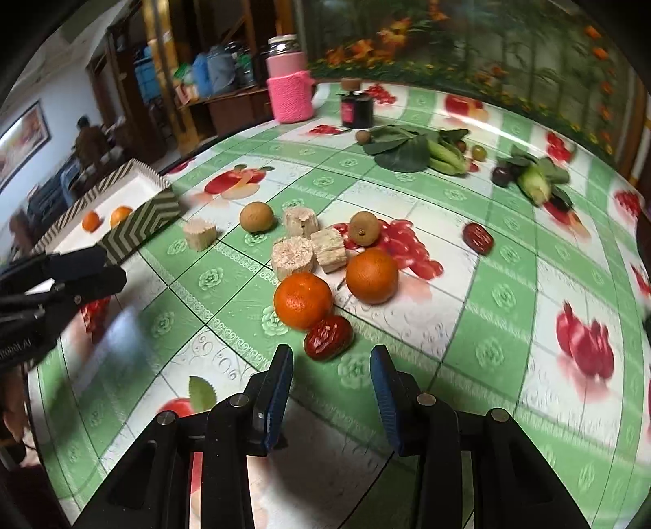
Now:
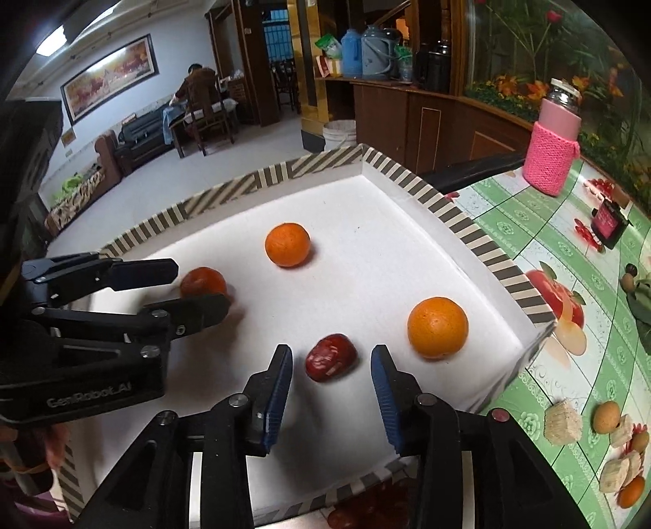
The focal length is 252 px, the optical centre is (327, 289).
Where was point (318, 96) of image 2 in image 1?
[186, 122]
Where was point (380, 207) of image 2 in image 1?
[137, 188]
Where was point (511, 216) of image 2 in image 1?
[232, 151]
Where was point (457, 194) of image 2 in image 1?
[194, 158]
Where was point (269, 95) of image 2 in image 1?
[150, 132]
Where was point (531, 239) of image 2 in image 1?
[240, 156]
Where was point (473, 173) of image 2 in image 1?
[217, 139]
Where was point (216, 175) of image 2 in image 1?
hidden
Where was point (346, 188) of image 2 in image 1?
[127, 186]
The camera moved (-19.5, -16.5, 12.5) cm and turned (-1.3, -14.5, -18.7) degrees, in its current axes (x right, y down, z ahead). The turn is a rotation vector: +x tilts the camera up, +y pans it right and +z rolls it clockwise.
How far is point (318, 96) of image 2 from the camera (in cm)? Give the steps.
In image 1: (186, 122)
Lens distortion: too large to triangulate
Estimated depth ≈ 152.6 cm
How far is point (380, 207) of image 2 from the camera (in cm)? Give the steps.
In image 1: (137, 188)
Lens distortion: too large to triangulate
Estimated depth ≈ 21.0 cm
